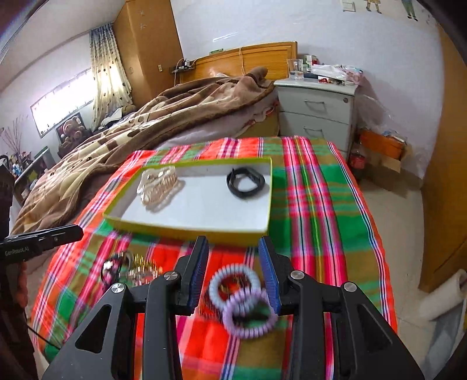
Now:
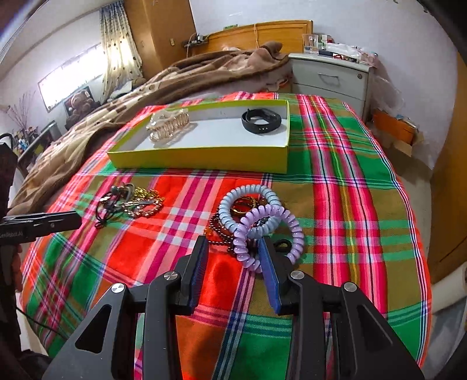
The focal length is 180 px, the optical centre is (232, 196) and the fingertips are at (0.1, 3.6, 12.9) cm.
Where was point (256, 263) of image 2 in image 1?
[241, 331]
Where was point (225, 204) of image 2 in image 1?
[214, 284]
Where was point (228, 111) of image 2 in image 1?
[214, 169]
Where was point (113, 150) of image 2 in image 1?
[107, 213]
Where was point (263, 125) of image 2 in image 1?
[246, 192]
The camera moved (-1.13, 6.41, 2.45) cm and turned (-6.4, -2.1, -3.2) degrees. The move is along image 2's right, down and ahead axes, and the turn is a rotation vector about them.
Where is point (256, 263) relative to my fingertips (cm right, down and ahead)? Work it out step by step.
Match in image 1: (241, 331)
Lens distortion: too large to triangulate
Depth by eye ~ 12.0 cm
Right of the camera ~ 1.7 cm
Down from the camera ~ 4.7 cm
Offset = (right, down, depth) - fingertips = (1.7, 4.7, 12.0) - (0.1, 3.6, 12.9) = (1.6, 1.1, -0.9) cm
If I closed now, would that point be between the fingertips? yes
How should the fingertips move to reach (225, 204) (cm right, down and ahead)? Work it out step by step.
Match in image 1: (214, 284)
Lens distortion: too large to triangulate
Depth by eye ~ 15.0 cm
Right of the camera = (x - centre x) * depth / focal length = (225 - 232) * 15.0 / 180 = -0.6 cm
Down from the camera = (y - centre y) * depth / focal length = (204 - 196) * 15.0 / 180 = 0.7 cm
Offset = (right, down, depth) - fingertips = (-0.6, 0.7, 15.0) - (0.1, 3.6, 12.9) = (-0.7, -2.9, 2.1) cm
If I closed now, would that point be between the fingertips? no
